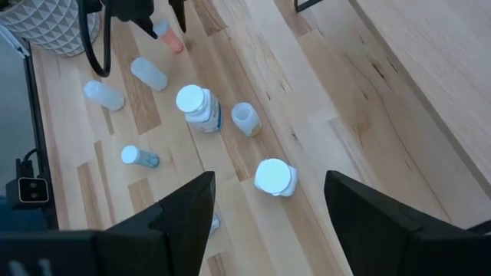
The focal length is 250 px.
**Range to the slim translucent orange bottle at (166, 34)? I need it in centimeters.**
About 40.4 centimeters

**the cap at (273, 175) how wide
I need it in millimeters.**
About 38 millimeters

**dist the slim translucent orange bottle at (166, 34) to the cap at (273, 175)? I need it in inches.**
About 11.7 inches

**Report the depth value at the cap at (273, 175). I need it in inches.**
About 11.0 inches

